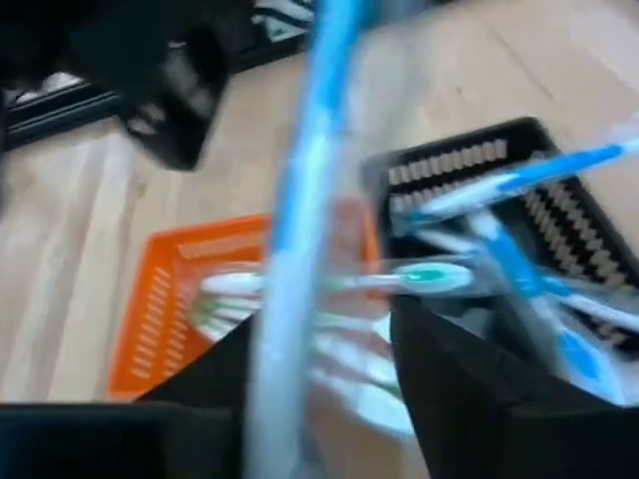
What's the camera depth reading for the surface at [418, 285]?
195mm
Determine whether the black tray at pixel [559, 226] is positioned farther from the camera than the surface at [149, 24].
yes
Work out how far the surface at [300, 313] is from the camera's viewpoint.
78mm
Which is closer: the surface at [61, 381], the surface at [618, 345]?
the surface at [618, 345]
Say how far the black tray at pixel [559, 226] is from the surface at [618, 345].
86mm
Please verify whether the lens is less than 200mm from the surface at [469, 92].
no
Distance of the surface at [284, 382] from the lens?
74mm
